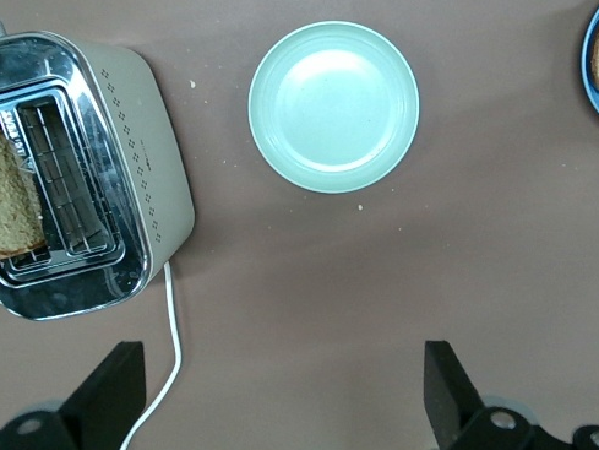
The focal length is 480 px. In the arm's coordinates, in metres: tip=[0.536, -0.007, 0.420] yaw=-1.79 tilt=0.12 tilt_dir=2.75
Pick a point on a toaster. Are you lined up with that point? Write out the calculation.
Toaster: pixel (76, 104)
Spot straight below the gripper: (314, 153)
Offset right in the picture ≈ -0.193 m
Offset up in the picture ≈ 0.074 m
Picture right, in the arm's axes = (cos(yaw), sin(yaw)) = (cos(-1.79), sin(-1.79)) = (-0.217, -0.976)
Picture up, in the arm's axes = (-sin(yaw), cos(yaw)) = (0.976, -0.217)
Move = offset right × picture right + offset up × picture up = -0.193 × (-0.217, -0.976) + 0.074 × (0.976, -0.217) = (0.114, 0.172) m
New position = tip + move = (0.536, -0.007) + (0.114, 0.172) = (0.650, 0.165) m
Distance to move = √(0.114² + 0.172²) = 0.206 m
Lined up (within 0.02 m)? 0.206 ≥ 0.02, so no
